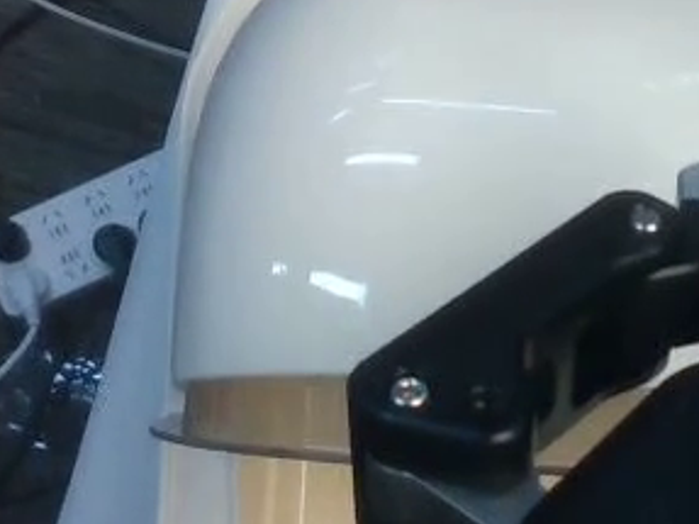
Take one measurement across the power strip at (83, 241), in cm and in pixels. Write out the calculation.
Real size ≈ 8.5 cm
Endpoints: (63, 195), (101, 280)
Size in the image = √((101 − 63)² + (280 − 195)²) = 93 px
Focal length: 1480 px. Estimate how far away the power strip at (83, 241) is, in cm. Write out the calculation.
Distance from the camera = focal length × real size ÷ size in the image = 1480 × 8.5 ÷ 93 = 135.3 cm
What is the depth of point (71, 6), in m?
1.39
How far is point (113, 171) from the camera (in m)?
1.37
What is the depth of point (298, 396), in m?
0.32
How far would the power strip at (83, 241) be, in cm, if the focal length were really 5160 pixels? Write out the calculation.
Distance from the camera = focal length × real size ÷ size in the image = 5160 × 8.5 ÷ 93 = 471.6 cm
